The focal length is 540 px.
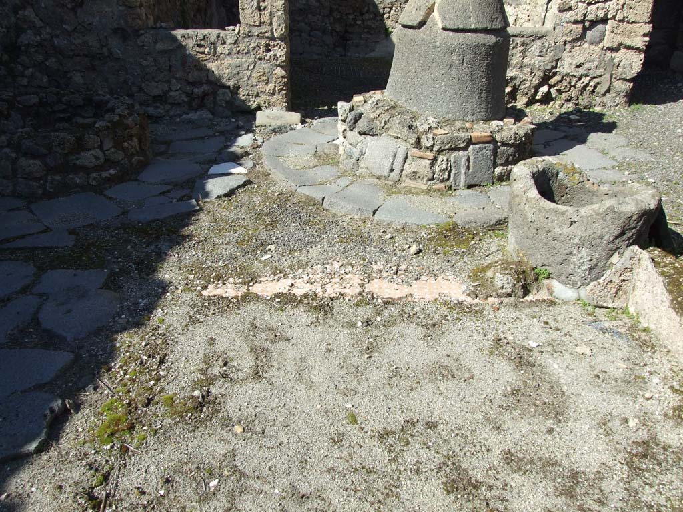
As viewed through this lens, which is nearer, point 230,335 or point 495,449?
point 495,449

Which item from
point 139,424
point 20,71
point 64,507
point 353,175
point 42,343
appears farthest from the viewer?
point 20,71

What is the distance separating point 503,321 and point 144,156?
4031 millimetres

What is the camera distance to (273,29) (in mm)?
6664

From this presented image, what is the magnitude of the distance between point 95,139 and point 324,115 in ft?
10.0

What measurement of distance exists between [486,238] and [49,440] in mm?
3063

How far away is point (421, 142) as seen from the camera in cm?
470

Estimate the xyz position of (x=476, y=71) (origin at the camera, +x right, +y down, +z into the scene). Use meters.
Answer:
(1.18, -1.61, 4.75)

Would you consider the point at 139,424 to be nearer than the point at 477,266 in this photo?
Yes

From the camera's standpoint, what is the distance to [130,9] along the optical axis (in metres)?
6.49

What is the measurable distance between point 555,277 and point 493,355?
0.79 metres

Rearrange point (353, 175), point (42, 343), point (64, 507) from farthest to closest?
1. point (353, 175)
2. point (42, 343)
3. point (64, 507)

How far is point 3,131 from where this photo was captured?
16.6ft

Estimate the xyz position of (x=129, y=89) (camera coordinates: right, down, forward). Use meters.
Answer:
(-2.65, -2.08, 6.79)

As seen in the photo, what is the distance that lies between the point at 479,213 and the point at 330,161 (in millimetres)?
1798

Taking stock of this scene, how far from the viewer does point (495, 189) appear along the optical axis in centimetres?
475

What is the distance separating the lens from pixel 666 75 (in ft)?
26.2

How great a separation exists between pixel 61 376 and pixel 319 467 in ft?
4.79

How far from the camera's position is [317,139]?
6.06 meters

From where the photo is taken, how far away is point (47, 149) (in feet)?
16.1

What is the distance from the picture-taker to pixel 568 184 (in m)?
3.72

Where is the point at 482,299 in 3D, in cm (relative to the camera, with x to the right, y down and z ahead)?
(88, 27, 341)

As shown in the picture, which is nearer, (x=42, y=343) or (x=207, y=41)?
(x=42, y=343)
